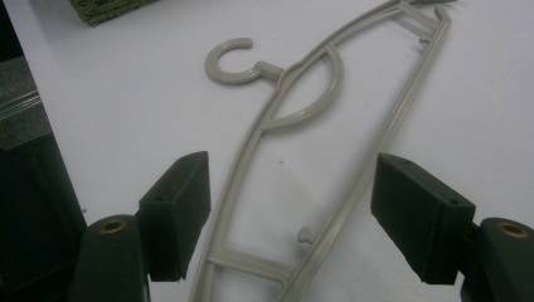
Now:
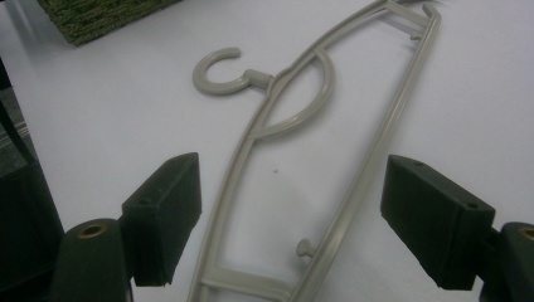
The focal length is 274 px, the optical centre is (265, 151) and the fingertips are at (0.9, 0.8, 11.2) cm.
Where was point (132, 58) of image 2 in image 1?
[146, 42]
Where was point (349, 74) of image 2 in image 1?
[357, 73]
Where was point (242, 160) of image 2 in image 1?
[250, 150]
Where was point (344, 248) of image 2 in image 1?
[341, 237]
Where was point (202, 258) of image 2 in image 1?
[209, 238]
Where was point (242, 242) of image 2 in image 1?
[247, 226]
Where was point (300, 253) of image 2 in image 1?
[300, 239]
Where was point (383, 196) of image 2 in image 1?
[373, 192]
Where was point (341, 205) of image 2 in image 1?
[342, 198]
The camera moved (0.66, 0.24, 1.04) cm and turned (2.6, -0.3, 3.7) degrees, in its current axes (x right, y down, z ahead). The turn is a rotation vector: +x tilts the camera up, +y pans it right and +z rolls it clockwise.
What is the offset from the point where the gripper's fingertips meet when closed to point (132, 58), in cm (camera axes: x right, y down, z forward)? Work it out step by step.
Same point in image 1: (146, 42)
Lens distortion: small
With the camera's turn undone = (146, 42) rotated by (-2.6, 0.3, -3.7) degrees = (143, 64)
Shift in x = 143 - 132 = 11 px
Pixels from centre = 143 - 265 = -122 px
Depth = (focal length · move right - pixels from centre · move ahead) / shift = (274 · 0.66 - (-122) · 1.04) / 11 = (180.84 - (-126.88)) / 11 = 307.72 / 11 = 28.0 cm
Right of the camera = (x - centre x) · depth / focal length = (132 - 265) · 28.0 / 274 = -13.6 cm
Down from the camera = (y - centre y) · depth / focal length = (58 - 151) · 28.0 / 274 = -9.5 cm
Offset = (right, down, depth) - fingertips = (-13.6, -9.5, 28.0) - (0.9, 0.8, 11.2) = (-14.5, -10.3, 16.8) cm
Between the fingers? no
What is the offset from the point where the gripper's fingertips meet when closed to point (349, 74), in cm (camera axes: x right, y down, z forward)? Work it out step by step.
Same point in image 1: (357, 73)
Lens distortion: small
With the camera's turn undone = (357, 73) rotated by (-2.6, 0.3, -3.7) degrees = (353, 80)
Shift in y = 80 - 74 = 6 px, too small to triangulate
Estimated depth ≈ 24.3 cm
Right of the camera = (x - centre x) · depth / focal length = (349 - 265) · 24.3 / 274 = 7.4 cm
Down from the camera = (y - centre y) · depth / focal length = (74 - 151) · 24.3 / 274 = -6.8 cm
Offset = (right, down, depth) - fingertips = (7.4, -6.8, 24.3) - (0.9, 0.8, 11.2) = (6.5, -7.6, 13.1) cm
Between the fingers? no
